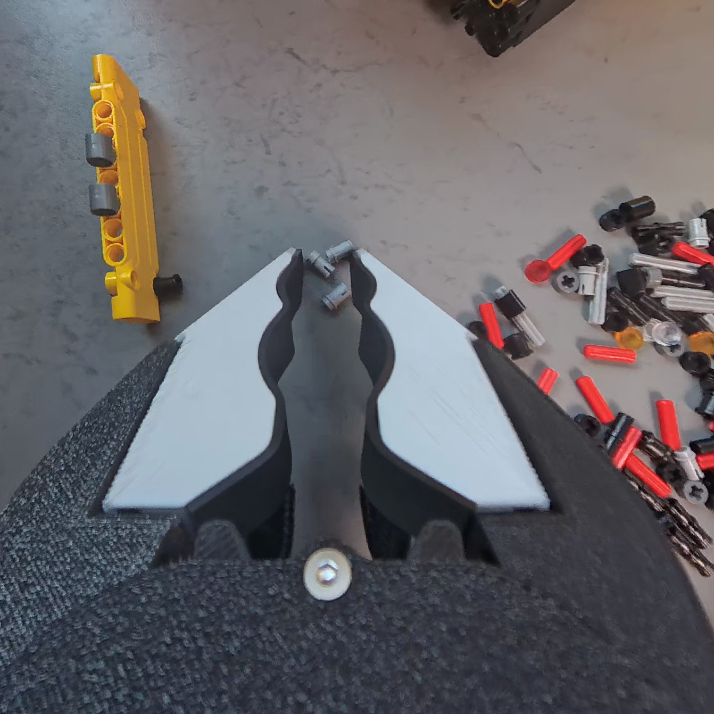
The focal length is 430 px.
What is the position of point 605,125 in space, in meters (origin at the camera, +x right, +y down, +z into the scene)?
(0.092, -0.088, 0.154)

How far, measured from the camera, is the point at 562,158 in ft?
0.504

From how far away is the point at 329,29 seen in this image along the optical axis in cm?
14.9

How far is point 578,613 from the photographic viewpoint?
5.5cm

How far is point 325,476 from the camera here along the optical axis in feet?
0.505

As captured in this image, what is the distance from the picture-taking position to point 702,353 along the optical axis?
153 millimetres

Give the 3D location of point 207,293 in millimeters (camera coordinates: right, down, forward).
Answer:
(-55, -25, 150)

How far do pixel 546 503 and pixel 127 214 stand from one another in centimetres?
13.5

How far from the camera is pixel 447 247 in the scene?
6.03 inches

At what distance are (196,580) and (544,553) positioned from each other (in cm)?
4.5

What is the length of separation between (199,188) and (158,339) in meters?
0.058

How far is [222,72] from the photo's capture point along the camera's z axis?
148 mm

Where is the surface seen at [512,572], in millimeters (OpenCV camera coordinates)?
(20, 26, 61)

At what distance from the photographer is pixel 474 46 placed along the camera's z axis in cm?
15.1

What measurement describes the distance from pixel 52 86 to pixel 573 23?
0.203m

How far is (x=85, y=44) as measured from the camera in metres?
0.145

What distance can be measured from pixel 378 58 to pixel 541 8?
58mm
